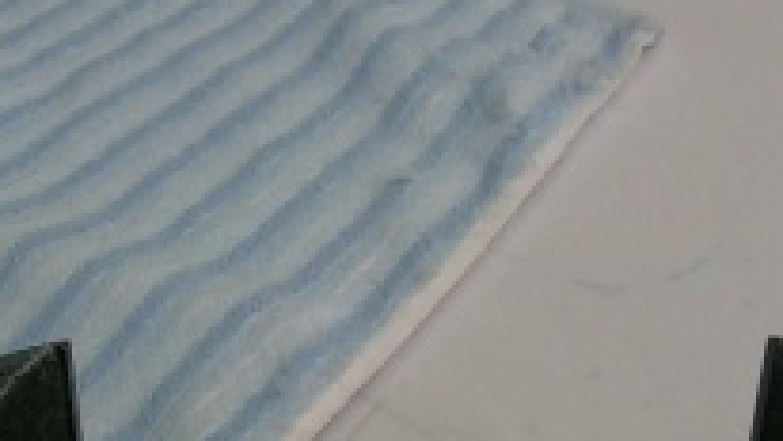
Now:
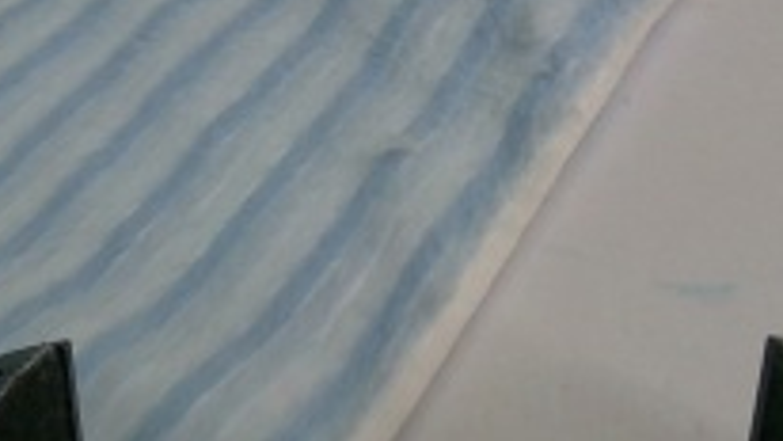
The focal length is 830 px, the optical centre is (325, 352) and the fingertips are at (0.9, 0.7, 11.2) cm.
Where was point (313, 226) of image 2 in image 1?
[336, 223]
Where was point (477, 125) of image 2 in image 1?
[463, 169]
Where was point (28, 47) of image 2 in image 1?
[120, 83]
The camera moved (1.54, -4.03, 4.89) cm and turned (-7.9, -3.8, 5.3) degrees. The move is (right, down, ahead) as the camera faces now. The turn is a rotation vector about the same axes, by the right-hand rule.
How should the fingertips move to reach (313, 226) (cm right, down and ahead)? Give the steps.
Same point in image 1: (336, 223)
Lens distortion: small
Corrected for the turn = (336, 223) rotated by (7.9, 3.8, -5.3) degrees = (375, 99)
Parallax in y = 99 - 226 = -127 px
Pixels from centre = 99 - 352 = -253 px
Depth = (focal length × move down - pixels from centre × move ahead) / parallax = (830 × (-4.03) - (-253) × 4.89) / (-127) = (-3344.9 - (-1237.17)) / (-127) = -2107.73 / (-127) = 16.6 cm
Right of the camera = (x - centre x) × depth / focal length = (313 - 325) × 16.6 / 830 = -0.2 cm
Down from the camera = (y - centre y) × depth / focal length = (226 - 352) × 16.6 / 830 = -2.5 cm
Offset = (right, down, depth) - fingertips = (-0.2, -2.5, 16.6) - (0.9, 0.7, 11.2) = (-1.1, -3.2, 5.4) cm
Between the fingers? no
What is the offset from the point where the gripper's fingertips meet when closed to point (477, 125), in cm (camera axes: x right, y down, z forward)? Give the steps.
Same point in image 1: (463, 169)
Lens distortion: small
Corrected for the turn = (463, 169) rotated by (7.9, 3.8, -5.3) degrees = (503, 26)
Parallax in y = 26 - 125 = -99 px
Pixels from centre = 26 - 352 = -326 px
Depth = (focal length × move down - pixels from centre × move ahead) / parallax = (830 × (-4.03) - (-326) × 4.89) / (-99) = (-3344.9 - (-1594.14)) / (-99) = -1750.76 / (-99) = 17.7 cm
Right of the camera = (x - centre x) × depth / focal length = (477 - 325) × 17.7 / 830 = 3.2 cm
Down from the camera = (y - centre y) × depth / focal length = (125 - 352) × 17.7 / 830 = -4.8 cm
Offset = (right, down, depth) - fingertips = (3.2, -4.8, 17.7) - (0.9, 0.7, 11.2) = (2.3, -5.5, 6.5) cm
Between the fingers? no
